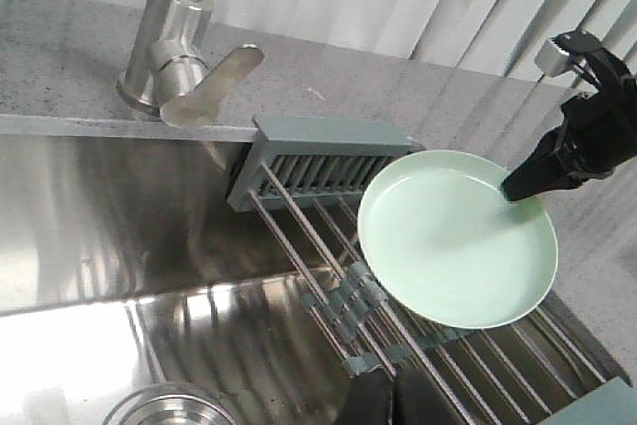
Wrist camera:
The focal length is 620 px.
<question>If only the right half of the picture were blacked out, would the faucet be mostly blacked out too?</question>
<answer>No</answer>
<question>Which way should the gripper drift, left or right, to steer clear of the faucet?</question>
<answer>Right</answer>
